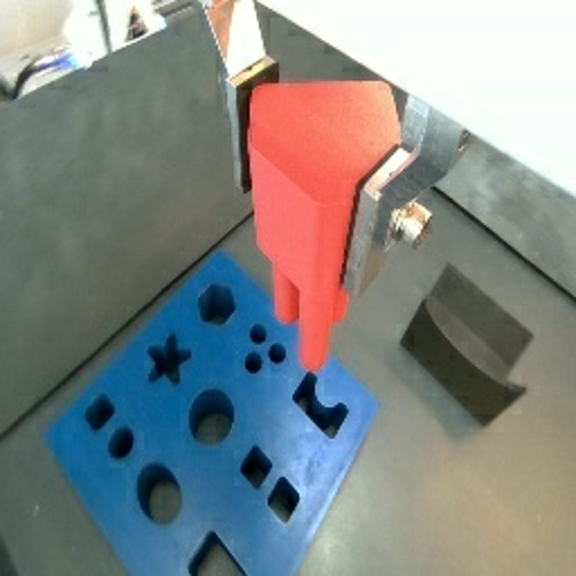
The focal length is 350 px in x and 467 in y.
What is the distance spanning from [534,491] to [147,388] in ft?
1.373

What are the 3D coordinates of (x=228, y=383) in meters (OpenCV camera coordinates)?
(-0.053, 0.070, 0.355)

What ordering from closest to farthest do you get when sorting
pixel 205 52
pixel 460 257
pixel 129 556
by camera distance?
pixel 129 556
pixel 205 52
pixel 460 257

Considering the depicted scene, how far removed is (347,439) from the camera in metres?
0.339

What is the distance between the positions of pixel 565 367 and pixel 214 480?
45.1cm

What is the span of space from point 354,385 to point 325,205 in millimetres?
275

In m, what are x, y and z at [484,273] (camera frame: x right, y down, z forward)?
(0.298, -0.019, 0.512)

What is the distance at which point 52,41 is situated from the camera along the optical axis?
0.629m

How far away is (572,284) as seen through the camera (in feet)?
1.629

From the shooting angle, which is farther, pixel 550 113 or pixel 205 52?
pixel 205 52

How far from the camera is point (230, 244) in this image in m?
0.497

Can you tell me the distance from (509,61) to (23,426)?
456 millimetres

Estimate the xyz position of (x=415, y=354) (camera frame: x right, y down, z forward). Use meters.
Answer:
(0.166, 0.060, 0.436)

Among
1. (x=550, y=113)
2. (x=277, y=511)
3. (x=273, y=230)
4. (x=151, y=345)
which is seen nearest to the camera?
(x=550, y=113)

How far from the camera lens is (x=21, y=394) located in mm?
365

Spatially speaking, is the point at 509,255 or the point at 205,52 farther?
the point at 509,255

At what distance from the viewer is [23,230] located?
35.1 cm

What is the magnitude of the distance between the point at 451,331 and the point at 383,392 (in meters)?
0.116

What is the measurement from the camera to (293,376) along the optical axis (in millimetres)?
363

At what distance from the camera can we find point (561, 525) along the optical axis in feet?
1.200

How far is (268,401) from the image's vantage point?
350mm

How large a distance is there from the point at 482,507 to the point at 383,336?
0.172m

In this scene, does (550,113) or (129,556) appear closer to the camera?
(550,113)
